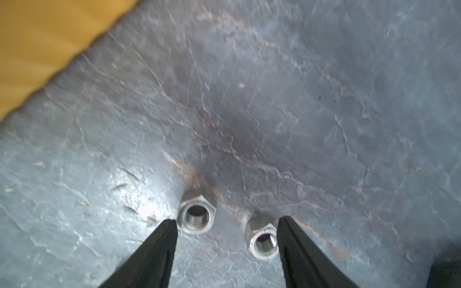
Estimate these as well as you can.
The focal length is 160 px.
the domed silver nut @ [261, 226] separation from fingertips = 3 cm
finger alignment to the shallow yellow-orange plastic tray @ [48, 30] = Left by 9 cm, up by 10 cm
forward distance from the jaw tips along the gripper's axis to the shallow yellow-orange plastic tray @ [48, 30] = 3 cm
